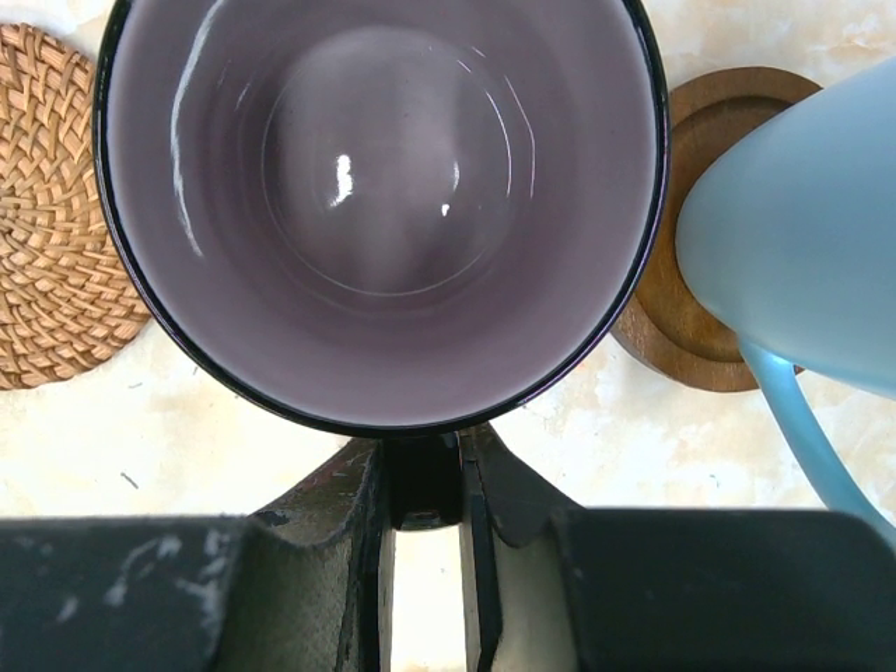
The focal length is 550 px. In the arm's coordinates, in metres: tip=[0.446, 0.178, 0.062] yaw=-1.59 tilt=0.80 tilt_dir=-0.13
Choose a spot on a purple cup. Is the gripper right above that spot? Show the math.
Purple cup: pixel (378, 198)
Spot straight below the gripper: (434, 414)
Error right in the picture ≈ -0.015 m
Error up in the picture ≈ 0.054 m
Picture right, in the arm's axes = (cos(yaw), sin(yaw)) = (cos(-1.59), sin(-1.59)) = (-0.019, -1.000)
Picture up, in the arm's axes = (-sin(yaw), cos(yaw)) = (1.000, -0.019)
Move = error right × picture right + error up × picture up = -0.015 × (-0.019, -1.000) + 0.054 × (1.000, -0.019) = (0.054, 0.014) m
Goal = tip + move = (0.446, 0.178) + (0.054, 0.014) = (0.500, 0.192) m
Length of the move = √(0.054² + 0.014²) = 0.056 m
Lined up (within 0.02 m)? 0.056 ≥ 0.02, so no
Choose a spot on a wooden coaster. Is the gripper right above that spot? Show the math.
Wooden coaster: pixel (685, 331)
Spot straight below the gripper: (434, 414)
Error right in the picture ≈ 0.092 m
Error up in the picture ≈ 0.021 m
Picture right, in the arm's axes = (cos(yaw), sin(yaw)) = (cos(-1.59), sin(-1.59)) = (-0.019, -1.000)
Picture up, in the arm's axes = (-sin(yaw), cos(yaw)) = (1.000, -0.019)
Move = error right × picture right + error up × picture up = 0.092 × (-0.019, -1.000) + 0.021 × (1.000, -0.019) = (0.019, -0.092) m
Goal = tip + move = (0.446, 0.178) + (0.019, -0.092) = (0.465, 0.086) m
Length of the move = √(0.019² + (-0.092)²) = 0.094 m
Lined up (within 0.02 m)? 0.094 ≥ 0.02, so no
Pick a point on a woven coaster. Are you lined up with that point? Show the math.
Woven coaster: pixel (49, 280)
Spot straight below the gripper: (434, 414)
Error right in the picture ≈ -0.116 m
Error up in the picture ≈ 0.036 m
Picture right, in the arm's axes = (cos(yaw), sin(yaw)) = (cos(-1.59), sin(-1.59)) = (-0.019, -1.000)
Picture up, in the arm's axes = (-sin(yaw), cos(yaw)) = (1.000, -0.019)
Move = error right × picture right + error up × picture up = -0.116 × (-0.019, -1.000) + 0.036 × (1.000, -0.019) = (0.038, 0.115) m
Goal = tip + move = (0.446, 0.178) + (0.038, 0.115) = (0.484, 0.293) m
Length of the move = √(0.038² + 0.115²) = 0.121 m
Lined up (within 0.02 m)? 0.121 ≥ 0.02, so no
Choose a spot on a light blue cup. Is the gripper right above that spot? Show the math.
Light blue cup: pixel (812, 238)
Spot straight below the gripper: (434, 414)
Error right in the picture ≈ 0.081 m
Error up in the picture ≈ 0.046 m
Picture right, in the arm's axes = (cos(yaw), sin(yaw)) = (cos(-1.59), sin(-1.59)) = (-0.019, -1.000)
Picture up, in the arm's axes = (-sin(yaw), cos(yaw)) = (1.000, -0.019)
Move = error right × picture right + error up × picture up = 0.081 × (-0.019, -1.000) + 0.046 × (1.000, -0.019) = (0.044, -0.082) m
Goal = tip + move = (0.446, 0.178) + (0.044, -0.082) = (0.490, 0.096) m
Length of the move = √(0.044² + (-0.082)²) = 0.093 m
Lined up (within 0.02 m)? 0.093 ≥ 0.02, so no
